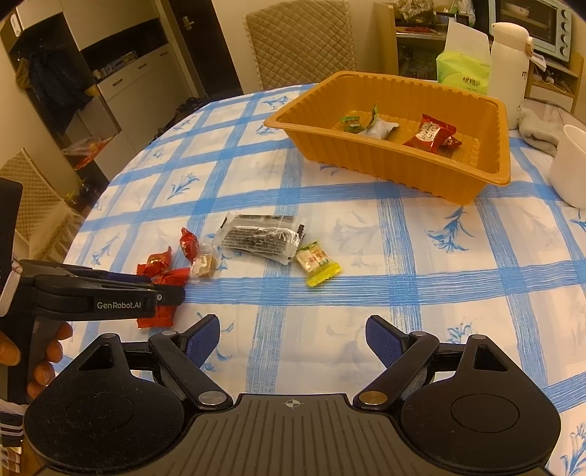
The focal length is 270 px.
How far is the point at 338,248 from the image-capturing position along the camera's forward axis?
0.253m

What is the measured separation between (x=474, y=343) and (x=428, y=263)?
6.31 inches

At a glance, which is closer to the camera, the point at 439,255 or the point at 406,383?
the point at 406,383

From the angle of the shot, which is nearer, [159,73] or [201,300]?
[201,300]

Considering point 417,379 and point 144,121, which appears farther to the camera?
point 144,121

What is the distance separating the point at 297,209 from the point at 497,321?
8.91 inches

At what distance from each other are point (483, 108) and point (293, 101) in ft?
0.888

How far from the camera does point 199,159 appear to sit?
1.359 feet

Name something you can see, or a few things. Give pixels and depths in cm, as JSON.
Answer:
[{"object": "green-wrapped sweet", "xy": [352, 123], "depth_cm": 35.4}, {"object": "red packet", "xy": [429, 137], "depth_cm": 28.0}]

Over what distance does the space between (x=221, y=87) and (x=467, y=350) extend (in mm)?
3459

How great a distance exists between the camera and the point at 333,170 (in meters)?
0.320

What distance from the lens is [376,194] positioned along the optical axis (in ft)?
0.927

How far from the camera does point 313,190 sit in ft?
1.004

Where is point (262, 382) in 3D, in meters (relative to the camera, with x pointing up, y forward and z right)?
(-0.099, 0.194, -0.024)

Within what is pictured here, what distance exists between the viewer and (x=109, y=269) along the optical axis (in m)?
0.310

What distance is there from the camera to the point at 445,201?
0.258 metres

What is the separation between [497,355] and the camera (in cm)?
6.5

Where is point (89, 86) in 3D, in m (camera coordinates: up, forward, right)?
(1.311, 1.393, -1.610)
